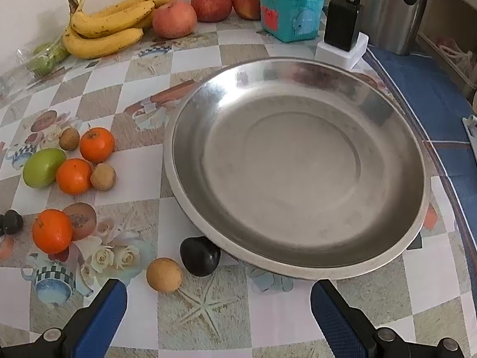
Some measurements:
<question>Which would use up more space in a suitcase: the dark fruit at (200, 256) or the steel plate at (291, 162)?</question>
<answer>The steel plate.</answer>
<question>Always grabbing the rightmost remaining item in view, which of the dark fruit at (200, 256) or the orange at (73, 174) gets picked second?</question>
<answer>The orange.</answer>
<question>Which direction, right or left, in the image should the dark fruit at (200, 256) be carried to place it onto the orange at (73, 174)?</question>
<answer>Left.</answer>
